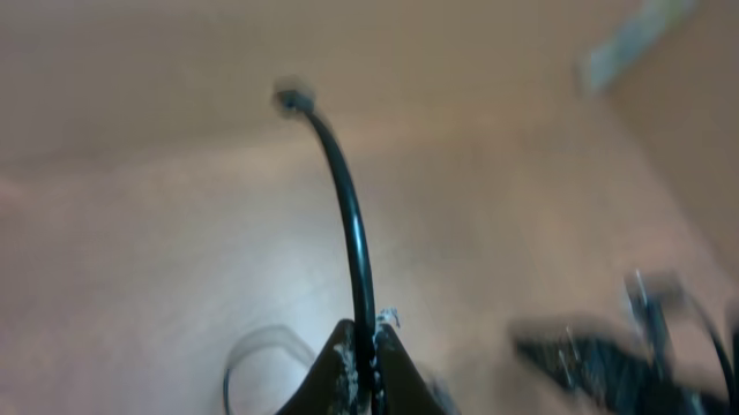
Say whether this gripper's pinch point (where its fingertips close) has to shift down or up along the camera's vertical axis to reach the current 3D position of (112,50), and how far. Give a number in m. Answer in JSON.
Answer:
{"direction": "up", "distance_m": 0.204}

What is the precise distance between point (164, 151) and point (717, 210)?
3.335 feet

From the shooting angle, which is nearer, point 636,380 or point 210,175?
point 636,380

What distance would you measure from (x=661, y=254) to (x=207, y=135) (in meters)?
0.853

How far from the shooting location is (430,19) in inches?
21.29

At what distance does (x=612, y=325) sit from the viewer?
0.624 m

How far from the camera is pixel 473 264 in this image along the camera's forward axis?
60.5 cm

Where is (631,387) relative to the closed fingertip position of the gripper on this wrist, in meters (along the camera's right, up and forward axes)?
(0.214, -0.114, 0.209)

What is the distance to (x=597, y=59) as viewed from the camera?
2.822ft

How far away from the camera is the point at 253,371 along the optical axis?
0.463 meters

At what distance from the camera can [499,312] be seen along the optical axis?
1.907 feet

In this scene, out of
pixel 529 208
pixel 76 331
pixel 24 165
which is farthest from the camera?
pixel 529 208

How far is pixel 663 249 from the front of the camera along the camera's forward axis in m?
0.725

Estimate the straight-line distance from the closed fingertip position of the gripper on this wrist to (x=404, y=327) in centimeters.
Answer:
46.2

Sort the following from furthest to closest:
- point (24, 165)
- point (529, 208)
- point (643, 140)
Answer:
point (643, 140) → point (529, 208) → point (24, 165)

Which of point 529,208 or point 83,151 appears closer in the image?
point 83,151

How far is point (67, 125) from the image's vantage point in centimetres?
46.4

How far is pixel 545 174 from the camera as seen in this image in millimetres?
730

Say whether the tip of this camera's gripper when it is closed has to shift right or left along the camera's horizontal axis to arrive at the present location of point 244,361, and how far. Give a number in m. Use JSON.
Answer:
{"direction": "left", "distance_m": 0.157}

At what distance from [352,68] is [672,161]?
0.715 metres

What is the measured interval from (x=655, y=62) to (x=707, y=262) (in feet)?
1.390

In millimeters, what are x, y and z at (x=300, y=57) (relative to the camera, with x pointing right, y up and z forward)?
(-96, 208, 513)

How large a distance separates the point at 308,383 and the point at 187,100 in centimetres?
53.2

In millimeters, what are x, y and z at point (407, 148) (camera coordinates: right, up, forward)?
(64, 107, 669)

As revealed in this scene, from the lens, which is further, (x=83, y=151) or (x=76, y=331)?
(x=83, y=151)

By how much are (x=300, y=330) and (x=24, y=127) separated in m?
0.415

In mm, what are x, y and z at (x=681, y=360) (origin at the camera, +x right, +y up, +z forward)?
(527, -258, 629)
